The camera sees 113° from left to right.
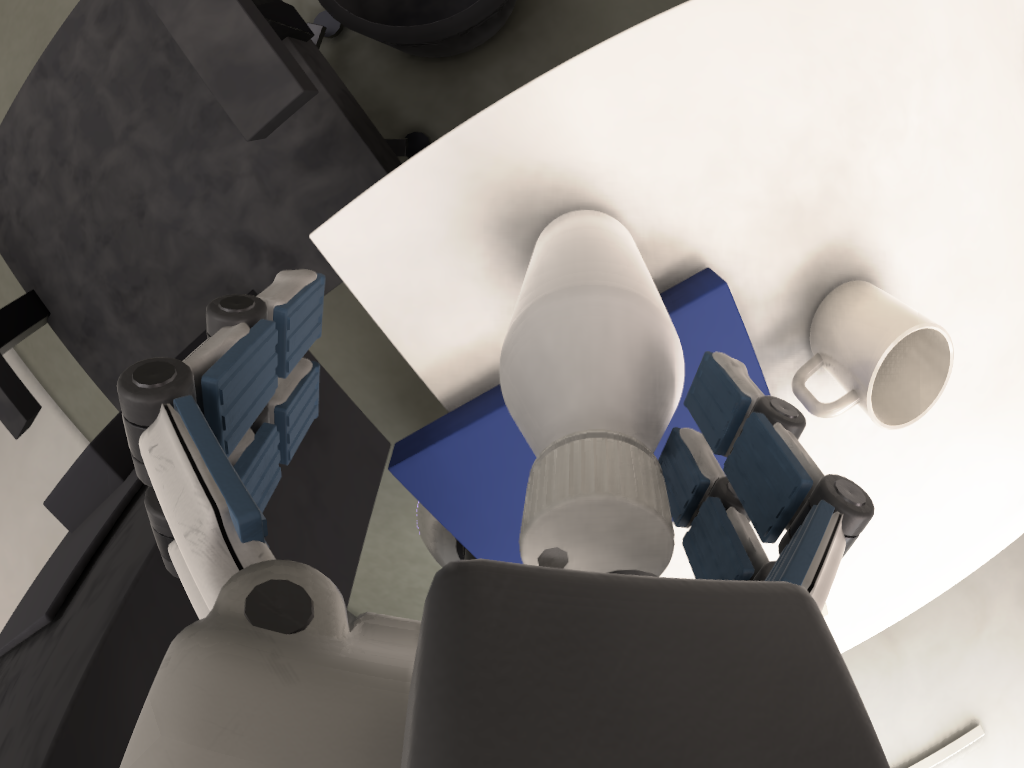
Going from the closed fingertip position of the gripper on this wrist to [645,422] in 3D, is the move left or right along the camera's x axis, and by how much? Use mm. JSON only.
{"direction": "right", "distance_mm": 40}

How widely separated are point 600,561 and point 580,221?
216mm

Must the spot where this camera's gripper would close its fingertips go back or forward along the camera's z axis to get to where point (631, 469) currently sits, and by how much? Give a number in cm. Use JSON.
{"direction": "back", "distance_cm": 3.6}

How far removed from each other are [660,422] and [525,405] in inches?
1.65

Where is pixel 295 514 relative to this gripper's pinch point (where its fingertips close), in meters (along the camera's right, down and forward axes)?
(-0.096, 0.057, 0.065)

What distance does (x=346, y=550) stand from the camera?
0.233 meters

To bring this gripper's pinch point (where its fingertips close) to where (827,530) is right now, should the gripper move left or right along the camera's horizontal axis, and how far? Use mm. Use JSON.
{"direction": "right", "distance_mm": 61}

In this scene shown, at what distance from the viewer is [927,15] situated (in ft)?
0.772

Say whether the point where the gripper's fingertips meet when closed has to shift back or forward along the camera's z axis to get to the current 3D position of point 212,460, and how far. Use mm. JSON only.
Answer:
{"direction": "back", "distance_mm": 84}

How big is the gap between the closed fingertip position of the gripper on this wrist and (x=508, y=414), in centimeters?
21.4

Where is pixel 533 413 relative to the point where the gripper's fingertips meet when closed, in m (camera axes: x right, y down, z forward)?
(0.008, 0.007, 0.005)

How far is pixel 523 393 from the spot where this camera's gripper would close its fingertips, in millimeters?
15

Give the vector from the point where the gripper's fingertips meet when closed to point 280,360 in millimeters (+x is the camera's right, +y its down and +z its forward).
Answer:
(-55, -8, -32)

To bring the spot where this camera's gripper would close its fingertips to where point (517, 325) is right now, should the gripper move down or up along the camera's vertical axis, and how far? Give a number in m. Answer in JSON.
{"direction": "up", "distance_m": 0.022}

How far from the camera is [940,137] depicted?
28.5cm

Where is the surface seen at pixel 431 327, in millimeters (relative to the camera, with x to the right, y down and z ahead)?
(-57, -40, 367)

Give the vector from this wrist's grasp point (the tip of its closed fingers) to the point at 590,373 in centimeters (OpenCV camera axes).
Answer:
(2.4, -0.5, -0.2)

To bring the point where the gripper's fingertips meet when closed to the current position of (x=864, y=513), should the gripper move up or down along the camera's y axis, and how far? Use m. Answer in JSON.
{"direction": "down", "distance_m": 0.025}

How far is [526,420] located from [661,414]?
1.64 inches

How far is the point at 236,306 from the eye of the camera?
104 millimetres
